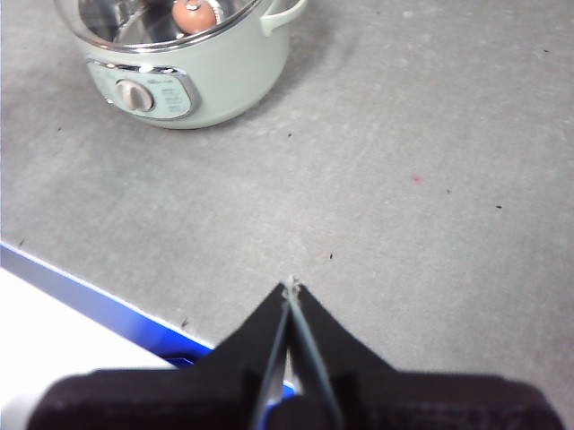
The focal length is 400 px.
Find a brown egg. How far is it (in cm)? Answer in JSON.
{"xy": [194, 15], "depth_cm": 47.7}
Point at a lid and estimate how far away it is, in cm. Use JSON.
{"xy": [140, 26], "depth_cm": 48.9}
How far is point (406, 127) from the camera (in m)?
0.478
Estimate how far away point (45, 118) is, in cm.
52.6
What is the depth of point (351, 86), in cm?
51.2
